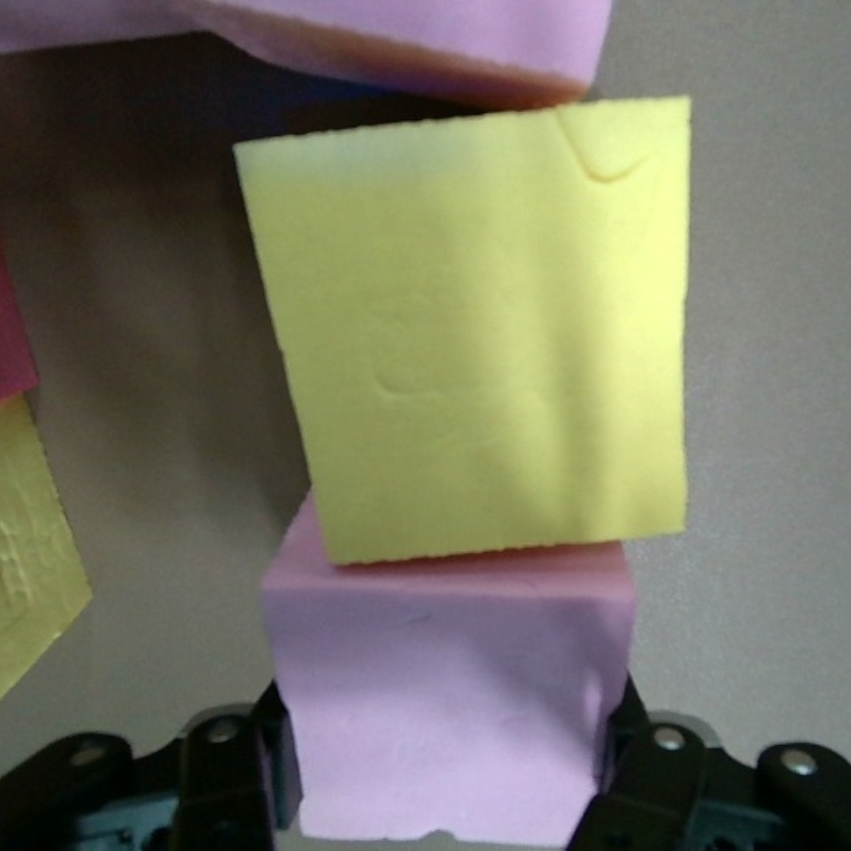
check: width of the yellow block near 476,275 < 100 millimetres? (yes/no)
yes
